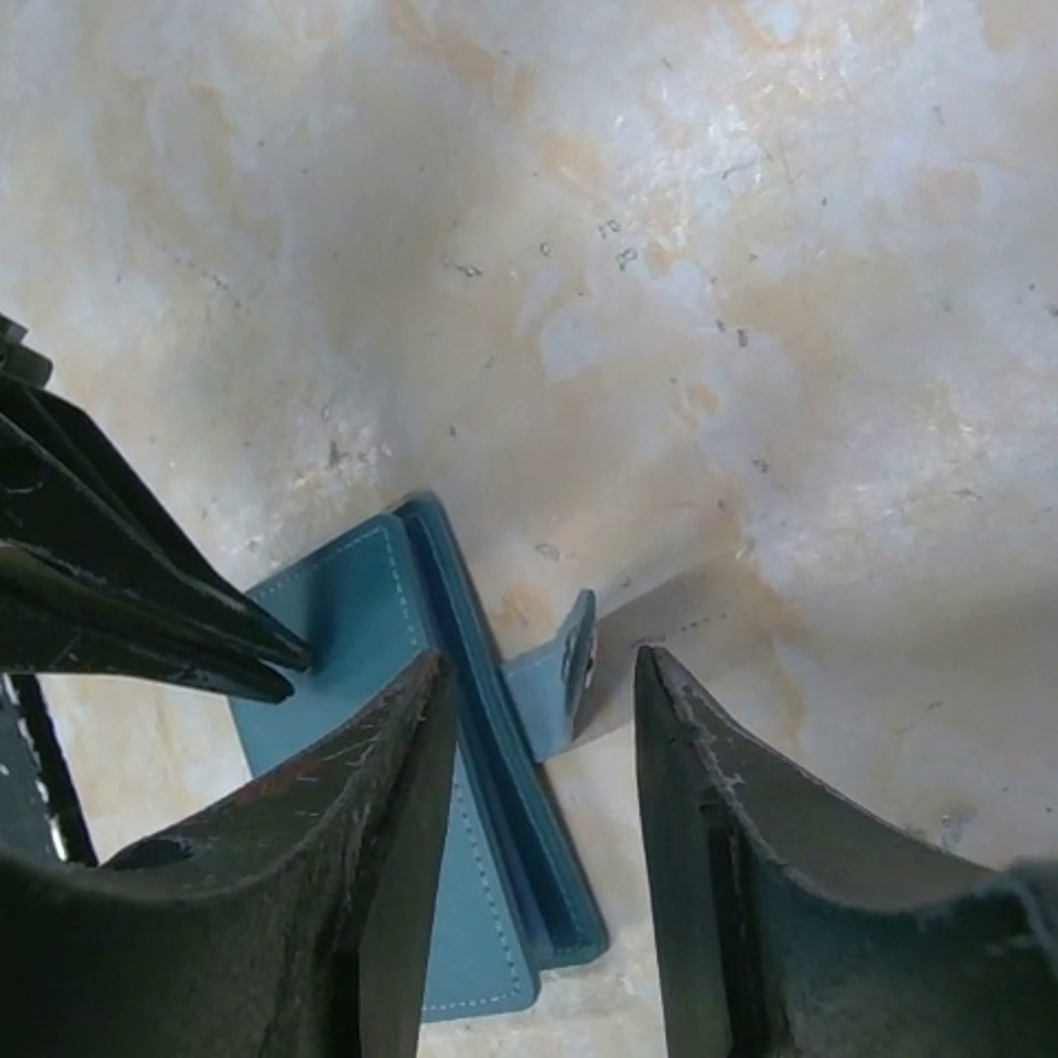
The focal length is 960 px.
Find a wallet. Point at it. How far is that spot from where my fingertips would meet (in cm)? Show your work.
Where the fingertips would meet: at (543, 667), depth: about 14.9 cm
Wallet: at (378, 596), depth: about 20.6 cm
Ahead = object depth - fingertip depth = 20.6 - 14.9 = 5.7 cm
Right of the fingertips: about -3.7 cm
Down from the fingertips: about -0.7 cm
Total distance = sqrt(ahead^2 + right^2 + down^2) = sqrt(5.7^2 + (-3.7)^2 + (-0.7)^2) = 6.8 cm
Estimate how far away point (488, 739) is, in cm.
20.0
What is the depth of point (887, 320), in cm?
15.0
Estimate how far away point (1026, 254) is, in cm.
13.8
